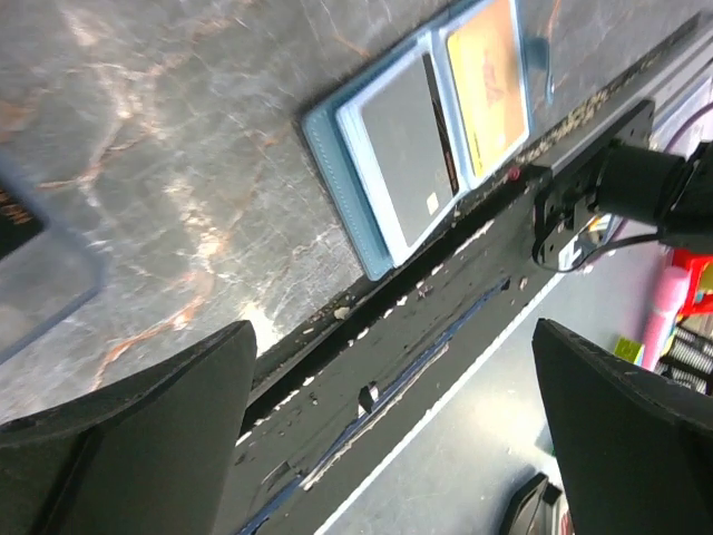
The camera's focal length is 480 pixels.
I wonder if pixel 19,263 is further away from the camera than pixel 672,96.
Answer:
no
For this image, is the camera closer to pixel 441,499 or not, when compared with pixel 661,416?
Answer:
no
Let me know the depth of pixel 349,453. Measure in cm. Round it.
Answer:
about 31 cm
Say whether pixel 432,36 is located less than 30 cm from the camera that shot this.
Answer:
yes
